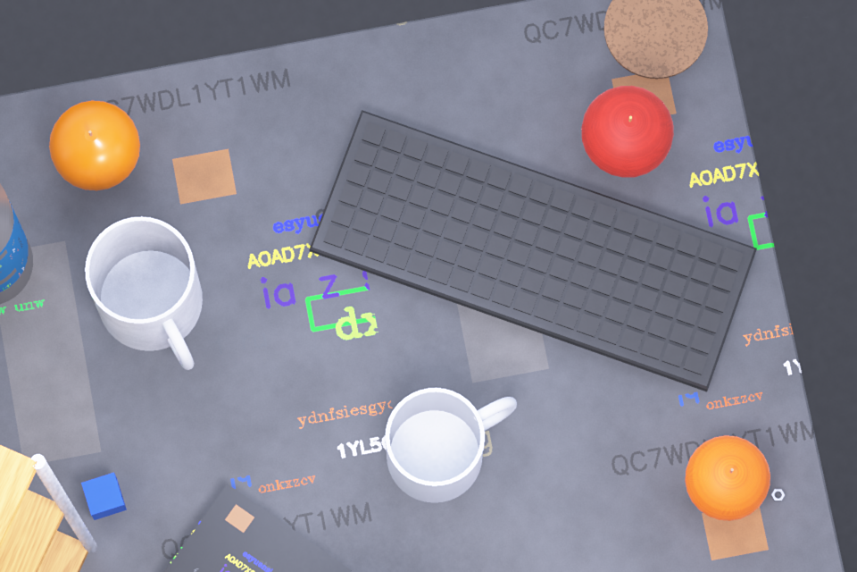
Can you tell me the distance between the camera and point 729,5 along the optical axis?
3.815 metres

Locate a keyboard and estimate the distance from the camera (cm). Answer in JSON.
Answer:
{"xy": [534, 250], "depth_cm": 300.1}

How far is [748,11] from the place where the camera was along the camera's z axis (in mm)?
3814

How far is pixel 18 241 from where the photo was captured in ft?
9.538

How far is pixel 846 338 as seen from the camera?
12.260 feet

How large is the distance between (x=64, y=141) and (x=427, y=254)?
32.0 centimetres

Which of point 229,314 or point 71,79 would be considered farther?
point 71,79

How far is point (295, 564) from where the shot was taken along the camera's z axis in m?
2.937

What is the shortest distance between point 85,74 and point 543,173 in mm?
915

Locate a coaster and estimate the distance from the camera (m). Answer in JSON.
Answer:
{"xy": [655, 35], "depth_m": 3.056}

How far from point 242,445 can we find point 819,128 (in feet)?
3.396

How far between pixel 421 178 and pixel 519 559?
334 mm

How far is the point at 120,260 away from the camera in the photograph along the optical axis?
301.1 cm

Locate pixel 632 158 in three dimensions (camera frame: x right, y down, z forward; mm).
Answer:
(172, -107, 2974)

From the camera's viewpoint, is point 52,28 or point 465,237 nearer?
point 465,237

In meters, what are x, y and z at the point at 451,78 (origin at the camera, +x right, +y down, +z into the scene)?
(0.020, -0.179, 3.051)

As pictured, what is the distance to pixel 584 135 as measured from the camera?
2993 millimetres

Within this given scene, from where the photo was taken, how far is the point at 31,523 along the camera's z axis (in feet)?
9.010

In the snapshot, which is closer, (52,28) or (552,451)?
(552,451)
